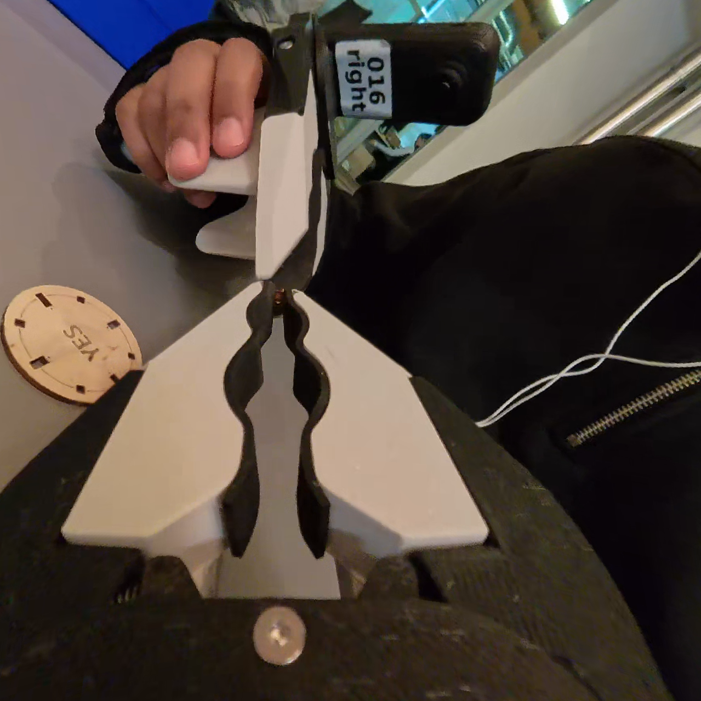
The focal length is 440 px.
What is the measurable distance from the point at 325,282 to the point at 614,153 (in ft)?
0.777

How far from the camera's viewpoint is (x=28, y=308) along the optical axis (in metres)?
0.142

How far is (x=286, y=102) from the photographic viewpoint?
15.7 cm

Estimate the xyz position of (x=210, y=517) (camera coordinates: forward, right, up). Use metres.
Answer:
(0.067, -0.022, -0.025)

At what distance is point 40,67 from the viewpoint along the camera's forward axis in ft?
0.775

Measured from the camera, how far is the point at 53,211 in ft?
0.594

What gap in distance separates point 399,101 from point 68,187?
0.179m

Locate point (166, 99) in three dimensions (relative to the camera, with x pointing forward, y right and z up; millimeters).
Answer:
(188, -86, 116)

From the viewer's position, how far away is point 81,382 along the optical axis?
145 mm

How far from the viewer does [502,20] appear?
3.825m

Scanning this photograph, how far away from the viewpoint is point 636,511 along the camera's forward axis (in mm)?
251

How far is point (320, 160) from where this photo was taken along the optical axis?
0.214m

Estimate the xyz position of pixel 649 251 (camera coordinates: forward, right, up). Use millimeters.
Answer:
(306, 183, 64)

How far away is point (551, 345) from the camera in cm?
29.5

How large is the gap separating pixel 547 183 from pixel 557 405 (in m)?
0.180

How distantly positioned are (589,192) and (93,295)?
1.105 feet

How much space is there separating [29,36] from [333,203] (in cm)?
25.1
